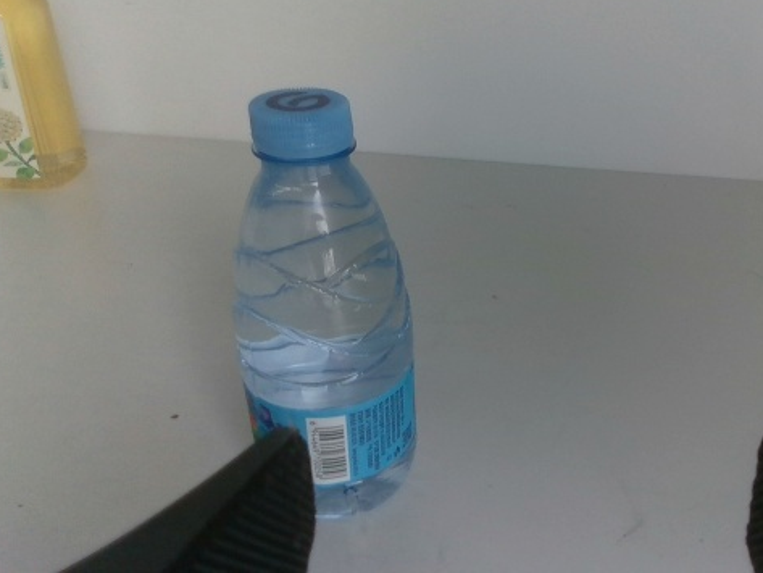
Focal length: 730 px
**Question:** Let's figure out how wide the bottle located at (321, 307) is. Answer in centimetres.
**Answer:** 6.0 cm, roughly.

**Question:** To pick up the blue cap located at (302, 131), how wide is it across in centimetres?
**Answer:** Probably around 2.9 cm.

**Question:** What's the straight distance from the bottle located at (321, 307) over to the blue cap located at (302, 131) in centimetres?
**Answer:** Somewhere around 5.9 cm.

